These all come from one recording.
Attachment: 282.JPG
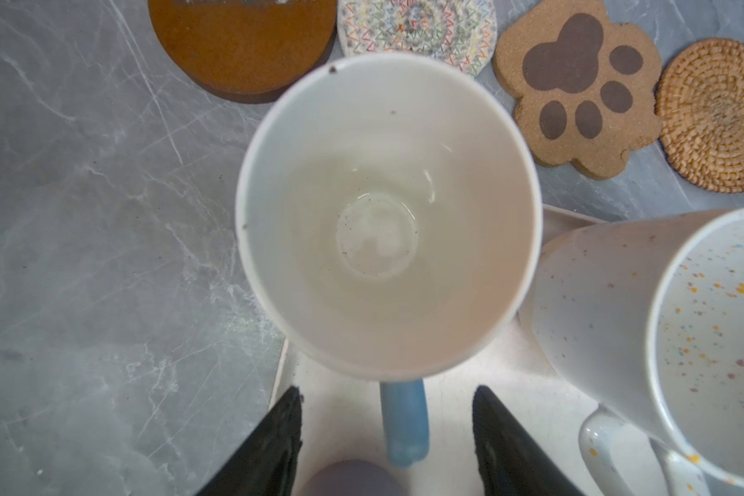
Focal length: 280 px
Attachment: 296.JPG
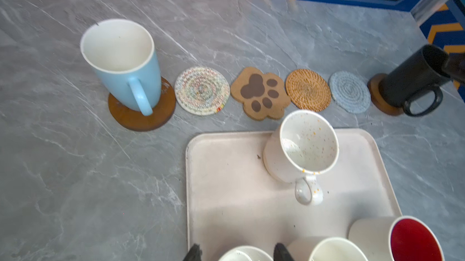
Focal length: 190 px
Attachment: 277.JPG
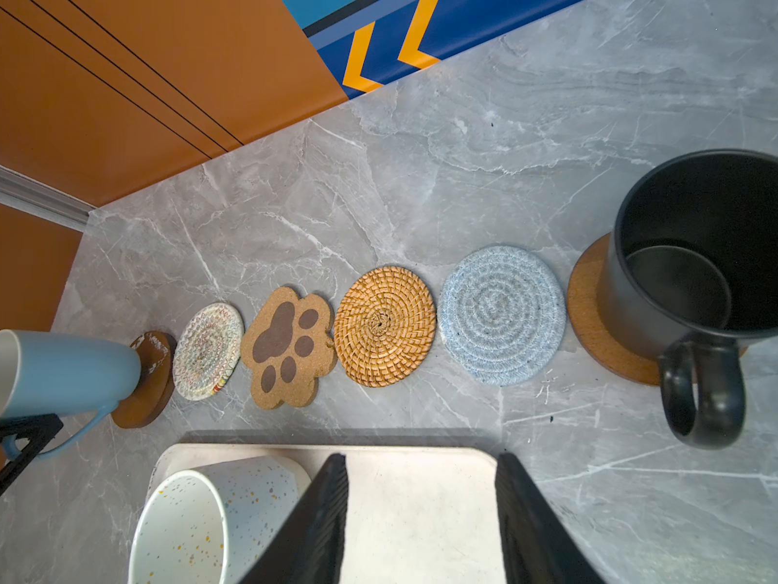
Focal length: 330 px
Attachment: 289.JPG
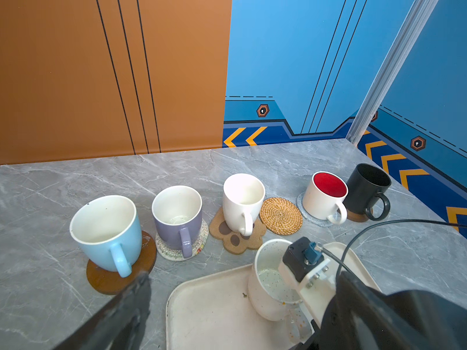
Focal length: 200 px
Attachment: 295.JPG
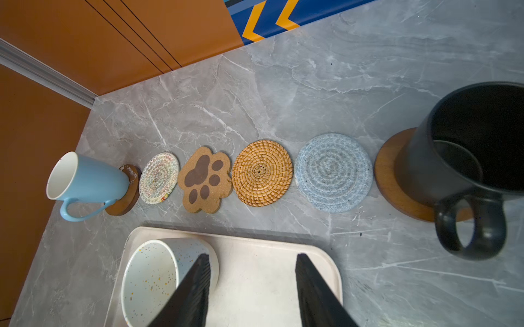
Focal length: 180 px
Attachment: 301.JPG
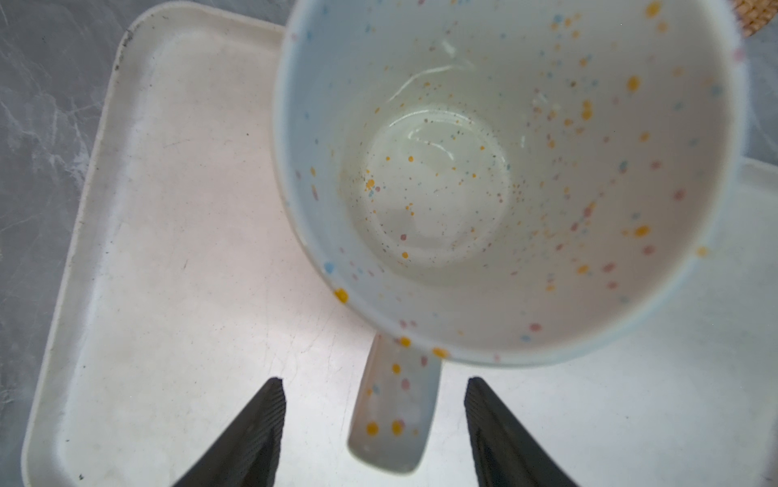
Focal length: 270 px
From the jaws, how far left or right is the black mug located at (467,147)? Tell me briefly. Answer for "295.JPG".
Approximately 9.1 inches to the right.
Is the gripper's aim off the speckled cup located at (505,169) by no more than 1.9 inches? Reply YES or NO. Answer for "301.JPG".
NO
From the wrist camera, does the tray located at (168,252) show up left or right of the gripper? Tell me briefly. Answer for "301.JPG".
Should be left.
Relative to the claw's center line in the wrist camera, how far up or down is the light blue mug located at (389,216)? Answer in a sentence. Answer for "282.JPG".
Shift 1.1 inches up to line up.
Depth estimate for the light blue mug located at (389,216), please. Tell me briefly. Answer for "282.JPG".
Estimated at 6.5 inches.
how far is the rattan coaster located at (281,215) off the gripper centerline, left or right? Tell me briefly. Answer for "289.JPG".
Maybe 3.8 inches to the right.
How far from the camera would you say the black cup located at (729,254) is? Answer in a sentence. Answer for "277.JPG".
That's 7.7 inches.
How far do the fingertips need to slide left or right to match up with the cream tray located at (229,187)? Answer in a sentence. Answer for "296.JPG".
My estimate is 0.5 inches to the left.
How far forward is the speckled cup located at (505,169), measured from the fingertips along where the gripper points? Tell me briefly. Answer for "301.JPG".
Approximately 3.0 inches.
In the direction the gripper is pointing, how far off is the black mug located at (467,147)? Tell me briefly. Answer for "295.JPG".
The black mug located at (467,147): 4.6 inches.
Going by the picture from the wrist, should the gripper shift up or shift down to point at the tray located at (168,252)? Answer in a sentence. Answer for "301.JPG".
The answer is up.
